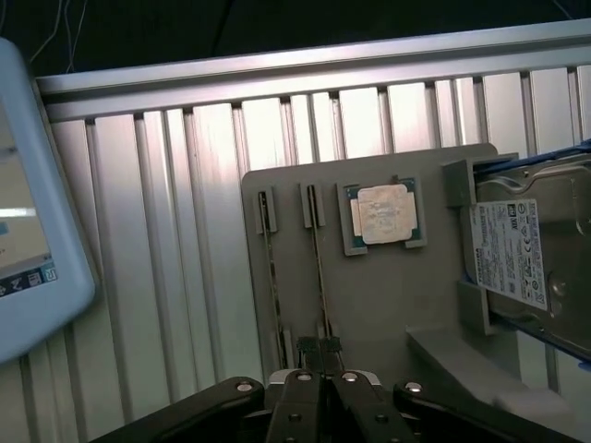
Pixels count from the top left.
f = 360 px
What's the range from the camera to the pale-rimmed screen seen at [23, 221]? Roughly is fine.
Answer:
26 cm
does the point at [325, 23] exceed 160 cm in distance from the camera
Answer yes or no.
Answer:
No
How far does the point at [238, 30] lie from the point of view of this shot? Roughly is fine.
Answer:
109 cm
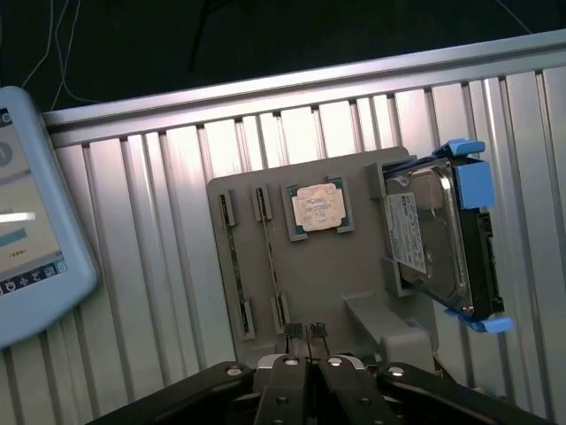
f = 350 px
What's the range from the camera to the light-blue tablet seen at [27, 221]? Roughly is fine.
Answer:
32 cm
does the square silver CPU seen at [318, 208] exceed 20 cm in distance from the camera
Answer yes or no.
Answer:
Yes
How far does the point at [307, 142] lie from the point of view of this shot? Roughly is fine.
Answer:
36 cm
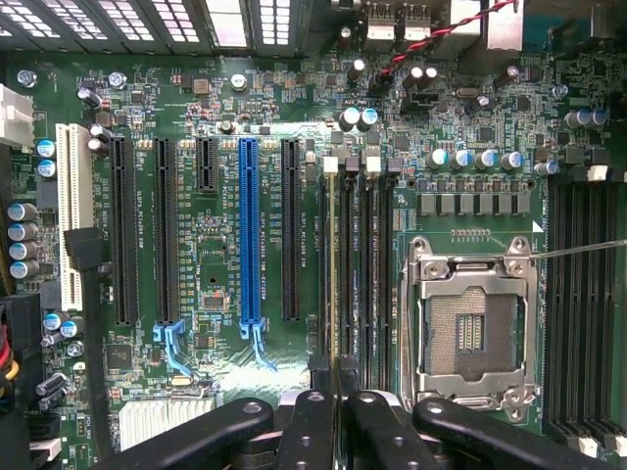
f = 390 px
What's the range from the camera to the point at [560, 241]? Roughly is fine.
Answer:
21 cm
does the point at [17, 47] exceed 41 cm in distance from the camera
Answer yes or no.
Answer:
No
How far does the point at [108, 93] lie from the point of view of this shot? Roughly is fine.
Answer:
19 cm
